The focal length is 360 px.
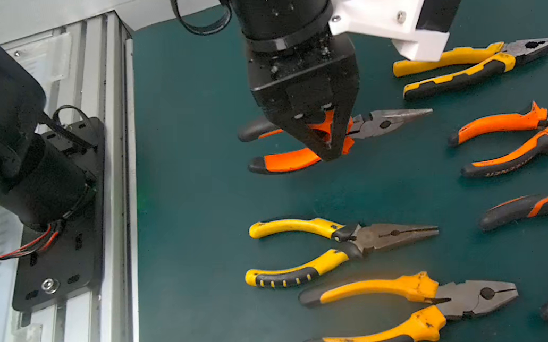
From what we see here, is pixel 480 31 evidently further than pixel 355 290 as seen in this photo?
Yes

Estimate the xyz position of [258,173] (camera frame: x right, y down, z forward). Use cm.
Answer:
(-1.2, 0.3, 37.5)

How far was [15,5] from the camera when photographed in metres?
0.587

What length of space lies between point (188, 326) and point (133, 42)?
0.414m

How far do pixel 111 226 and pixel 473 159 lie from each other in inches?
14.22

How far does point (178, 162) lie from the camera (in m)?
0.418

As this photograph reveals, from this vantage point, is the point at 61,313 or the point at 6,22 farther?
the point at 6,22

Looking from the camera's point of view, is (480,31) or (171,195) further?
(480,31)

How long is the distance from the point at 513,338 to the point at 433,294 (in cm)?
6.5

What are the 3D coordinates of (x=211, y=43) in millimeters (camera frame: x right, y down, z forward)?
(-80, -162, 534)

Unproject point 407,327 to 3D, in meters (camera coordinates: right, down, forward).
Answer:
(0.101, 0.111, 0.249)

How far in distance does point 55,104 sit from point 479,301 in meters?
0.532

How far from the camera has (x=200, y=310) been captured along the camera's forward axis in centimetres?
31.1

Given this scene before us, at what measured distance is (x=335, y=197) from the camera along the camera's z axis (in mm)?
342

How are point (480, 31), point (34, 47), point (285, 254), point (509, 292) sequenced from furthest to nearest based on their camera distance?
point (34, 47)
point (480, 31)
point (285, 254)
point (509, 292)

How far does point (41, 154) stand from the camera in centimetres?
35.8

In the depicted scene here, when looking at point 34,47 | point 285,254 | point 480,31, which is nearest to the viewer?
point 285,254

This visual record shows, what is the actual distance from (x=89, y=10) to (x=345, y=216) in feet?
1.640

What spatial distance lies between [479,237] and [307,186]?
166 mm

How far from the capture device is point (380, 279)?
0.285m

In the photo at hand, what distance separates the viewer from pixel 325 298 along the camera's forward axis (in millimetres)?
283

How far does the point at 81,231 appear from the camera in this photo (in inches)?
15.02

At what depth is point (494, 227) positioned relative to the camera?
27.7 centimetres
